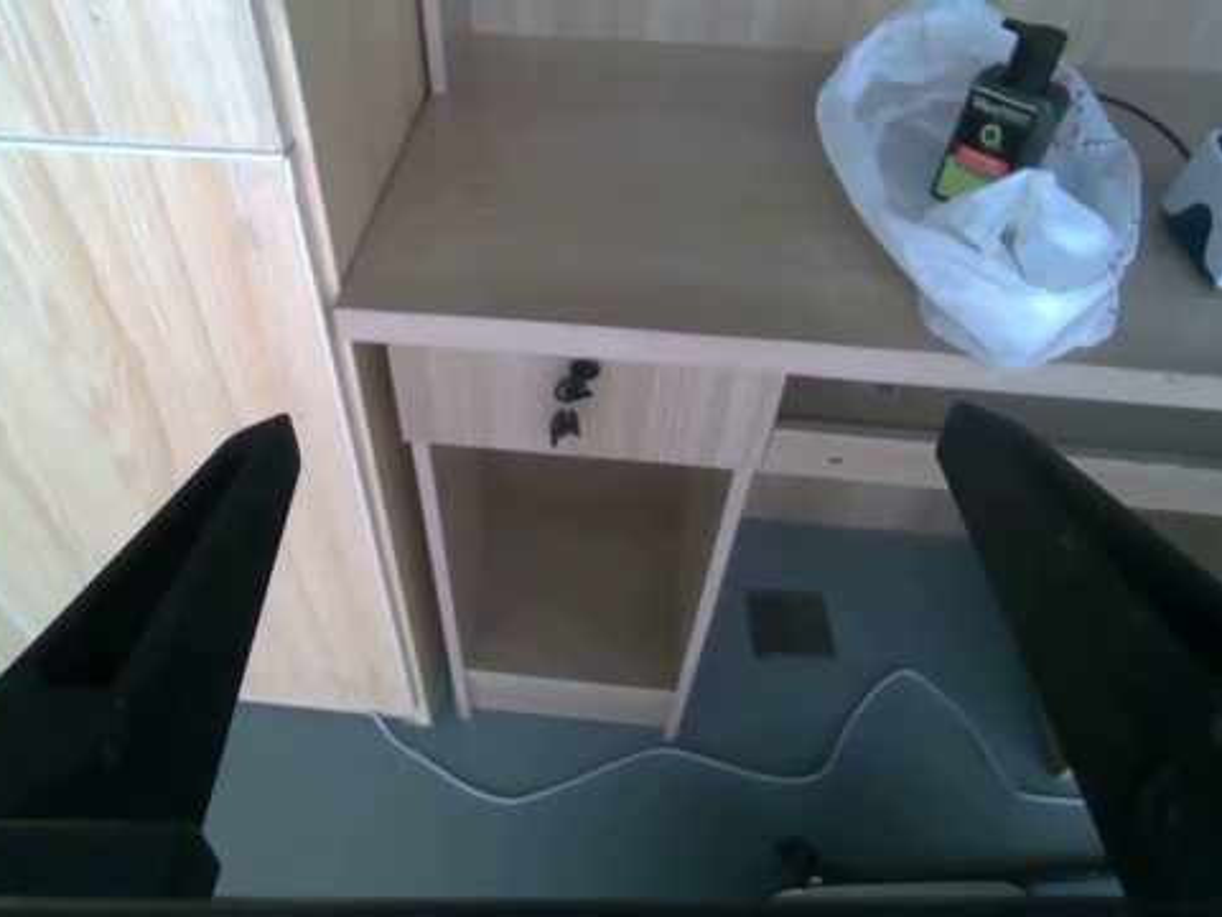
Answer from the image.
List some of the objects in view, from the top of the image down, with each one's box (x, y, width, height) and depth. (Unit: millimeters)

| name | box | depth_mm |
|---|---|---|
| white plastic bag | [817, 0, 324, 367] | 480 |
| black pump bottle | [932, 18, 140, 183] | 566 |
| wooden cabinet | [415, 443, 333, 291] | 1000 |

